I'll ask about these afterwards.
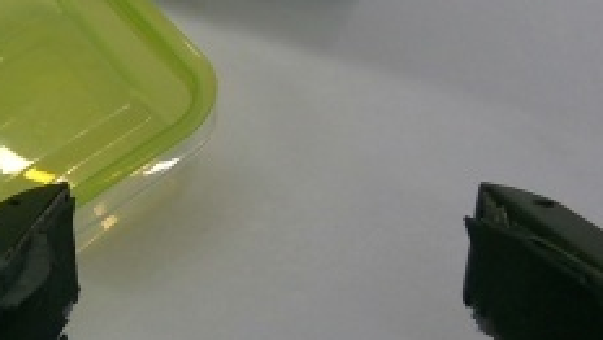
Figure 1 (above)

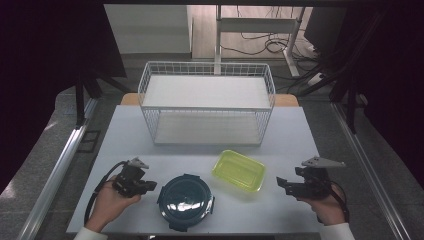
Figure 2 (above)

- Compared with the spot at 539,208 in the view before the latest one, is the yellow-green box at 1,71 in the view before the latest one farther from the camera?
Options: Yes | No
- Yes
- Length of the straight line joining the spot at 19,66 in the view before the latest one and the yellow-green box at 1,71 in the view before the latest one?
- 0.7 centimeters
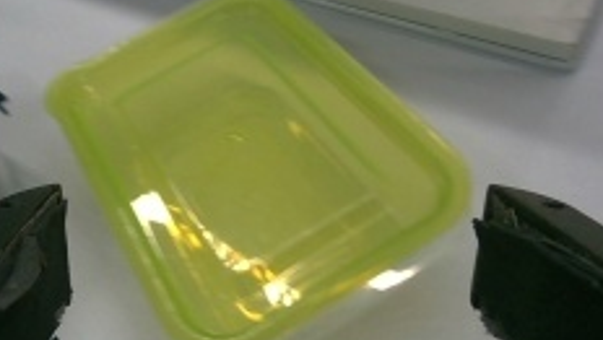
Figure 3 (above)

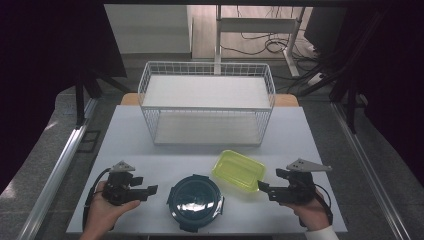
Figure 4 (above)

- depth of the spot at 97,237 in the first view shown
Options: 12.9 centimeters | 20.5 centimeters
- 20.5 centimeters
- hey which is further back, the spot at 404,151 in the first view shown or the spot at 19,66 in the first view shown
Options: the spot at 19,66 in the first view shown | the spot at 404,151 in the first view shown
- the spot at 404,151 in the first view shown
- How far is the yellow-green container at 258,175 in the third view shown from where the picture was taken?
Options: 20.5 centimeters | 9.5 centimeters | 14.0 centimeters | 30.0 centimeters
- 20.5 centimeters
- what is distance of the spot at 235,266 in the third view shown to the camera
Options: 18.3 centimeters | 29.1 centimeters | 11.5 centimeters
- 18.3 centimeters
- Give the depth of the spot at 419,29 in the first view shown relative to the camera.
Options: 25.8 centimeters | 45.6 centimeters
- 25.8 centimeters
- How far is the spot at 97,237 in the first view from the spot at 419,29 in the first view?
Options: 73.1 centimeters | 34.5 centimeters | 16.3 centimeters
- 16.3 centimeters
